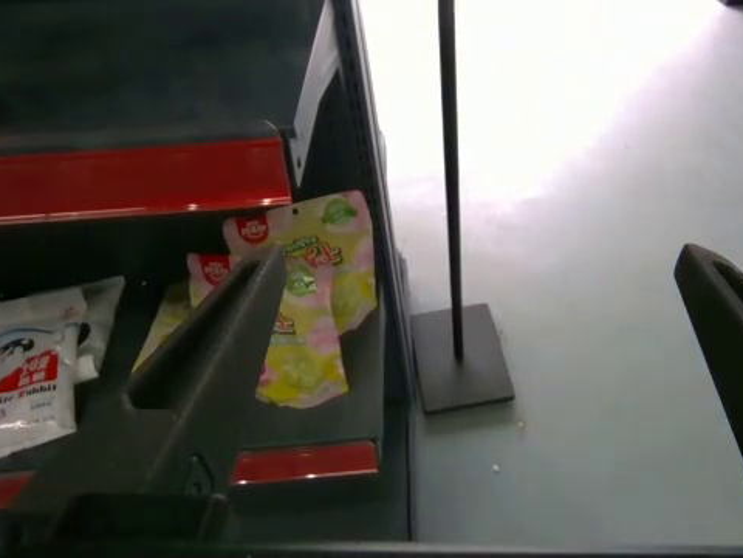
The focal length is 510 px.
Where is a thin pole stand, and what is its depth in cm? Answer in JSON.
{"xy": [463, 372], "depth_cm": 120.6}
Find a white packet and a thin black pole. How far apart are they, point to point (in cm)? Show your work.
White packet: at (19, 409), depth ~ 63.4 cm
Thin black pole: at (452, 186), depth ~ 88.9 cm
Difference across the image ~ 63.2 cm
Depth difference = 88.9 - 63.4 = 25.5 cm
Total distance = sqrt(difference across the image**2 + depth difference**2) = sqrt(63.2**2 + 25.5**2) = 68.2 cm
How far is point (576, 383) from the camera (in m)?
1.263
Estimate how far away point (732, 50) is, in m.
2.268
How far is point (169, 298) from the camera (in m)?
0.765
